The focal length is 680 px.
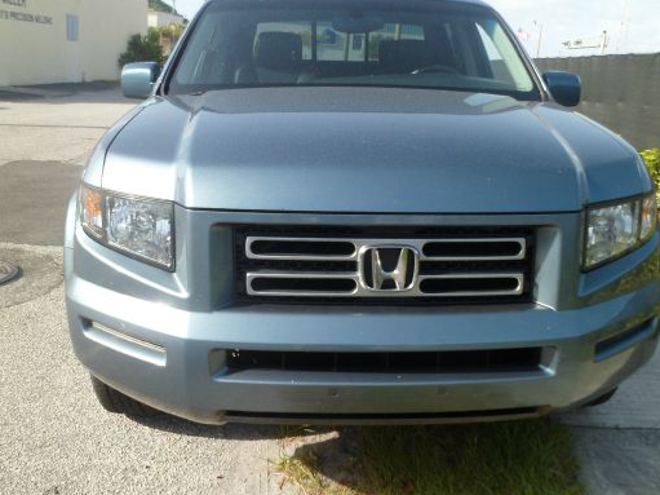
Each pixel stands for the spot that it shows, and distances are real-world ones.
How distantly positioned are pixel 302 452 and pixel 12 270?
114 inches

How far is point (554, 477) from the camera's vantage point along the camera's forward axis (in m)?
2.47

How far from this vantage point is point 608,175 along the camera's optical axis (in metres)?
2.12

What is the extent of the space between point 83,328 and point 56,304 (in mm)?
2125

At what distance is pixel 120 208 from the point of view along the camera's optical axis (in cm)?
210

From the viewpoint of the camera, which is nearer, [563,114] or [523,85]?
[563,114]

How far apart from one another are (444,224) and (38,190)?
6.33 m

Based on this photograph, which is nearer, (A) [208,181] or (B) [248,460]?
(A) [208,181]

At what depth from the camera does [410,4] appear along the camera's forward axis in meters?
3.52

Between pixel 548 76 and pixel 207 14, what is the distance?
175cm

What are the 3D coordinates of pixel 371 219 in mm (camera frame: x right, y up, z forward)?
(114, 79, 1884)

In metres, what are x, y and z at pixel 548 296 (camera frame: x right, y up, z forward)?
(0.64, -0.14, 1.99)

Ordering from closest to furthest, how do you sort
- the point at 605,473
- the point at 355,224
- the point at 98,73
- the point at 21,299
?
1. the point at 355,224
2. the point at 605,473
3. the point at 21,299
4. the point at 98,73

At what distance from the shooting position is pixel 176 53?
10.9 feet

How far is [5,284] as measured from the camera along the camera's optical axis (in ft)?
14.3

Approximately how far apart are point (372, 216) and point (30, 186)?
6.46 metres

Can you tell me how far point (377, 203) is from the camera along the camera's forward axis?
1.88 metres

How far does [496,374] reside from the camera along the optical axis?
196 centimetres

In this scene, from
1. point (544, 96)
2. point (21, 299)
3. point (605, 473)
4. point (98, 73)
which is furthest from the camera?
point (98, 73)

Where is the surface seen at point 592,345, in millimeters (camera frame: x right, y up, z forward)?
(776, -290, 2006)

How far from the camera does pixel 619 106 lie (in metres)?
9.07

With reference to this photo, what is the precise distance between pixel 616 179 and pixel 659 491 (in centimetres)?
115

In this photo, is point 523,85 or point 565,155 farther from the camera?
point 523,85
